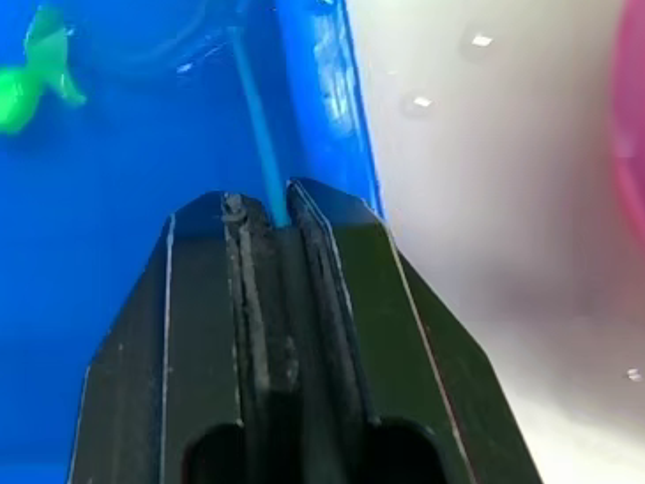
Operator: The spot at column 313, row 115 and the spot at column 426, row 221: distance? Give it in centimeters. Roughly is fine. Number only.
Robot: 8
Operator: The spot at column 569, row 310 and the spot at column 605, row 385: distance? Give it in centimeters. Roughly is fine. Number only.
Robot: 2
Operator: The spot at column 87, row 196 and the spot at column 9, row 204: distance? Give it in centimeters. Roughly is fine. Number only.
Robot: 2
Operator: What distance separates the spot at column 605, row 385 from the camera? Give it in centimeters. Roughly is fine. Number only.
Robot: 17
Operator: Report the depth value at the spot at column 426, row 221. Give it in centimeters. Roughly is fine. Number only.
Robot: 17
